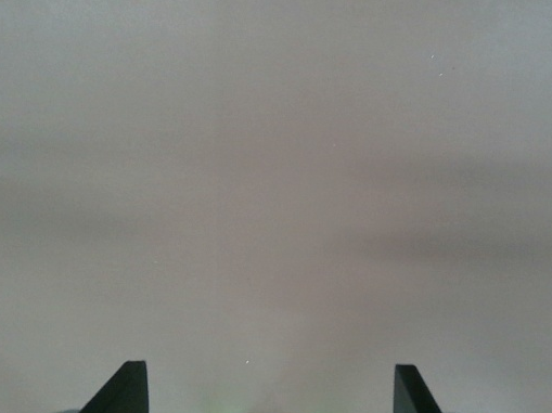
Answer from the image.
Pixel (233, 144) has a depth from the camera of 52.2 centimetres.
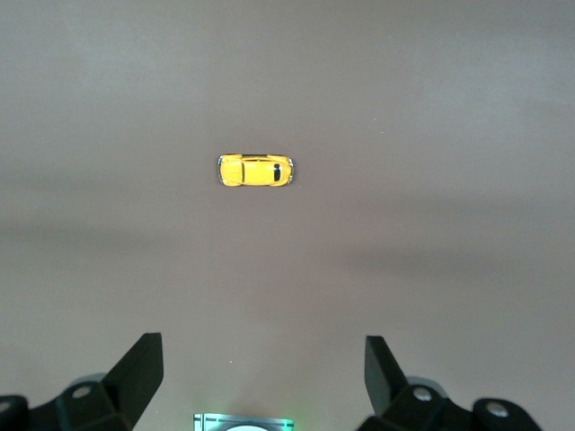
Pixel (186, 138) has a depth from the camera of 52.3 centimetres.
